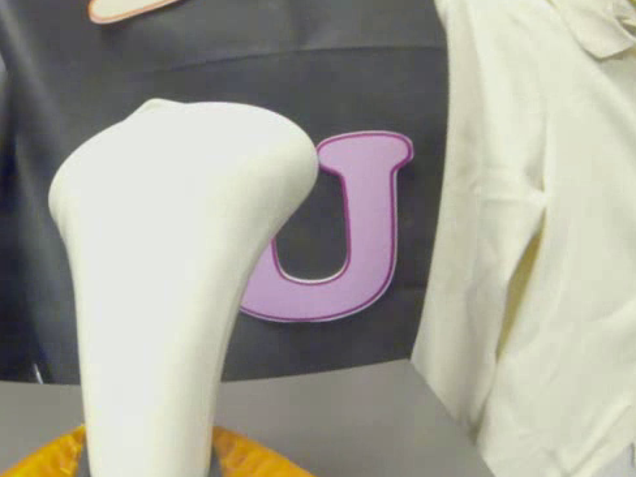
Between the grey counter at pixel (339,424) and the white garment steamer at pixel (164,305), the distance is 25 cm.
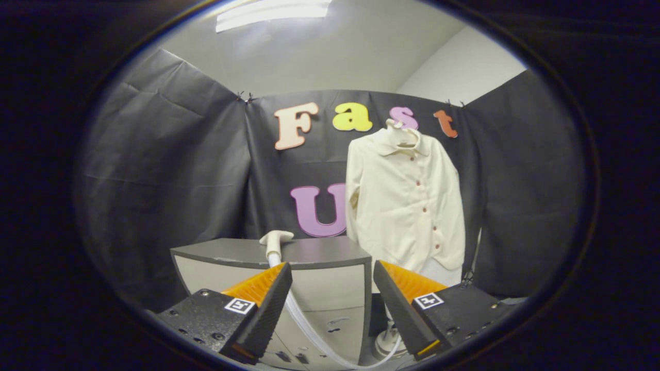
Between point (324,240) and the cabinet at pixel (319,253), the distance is 17 cm.
